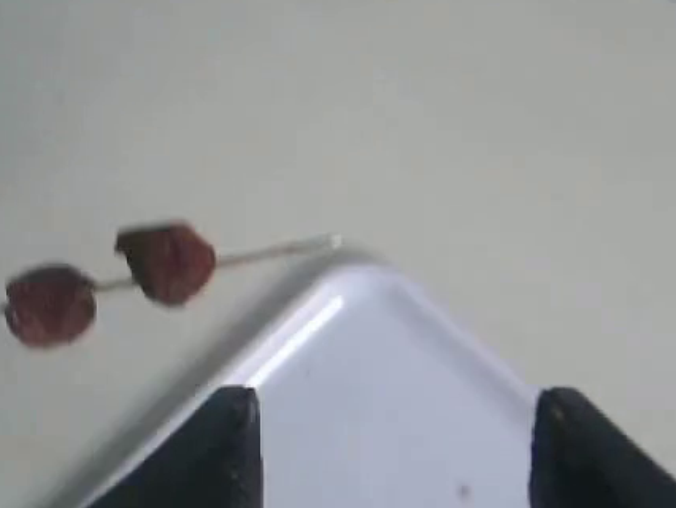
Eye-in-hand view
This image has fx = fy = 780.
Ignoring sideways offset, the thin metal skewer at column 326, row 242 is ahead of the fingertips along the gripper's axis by 9.8 inches.
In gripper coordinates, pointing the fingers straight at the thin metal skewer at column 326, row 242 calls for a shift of 1.2 inches left and 2.6 inches down.
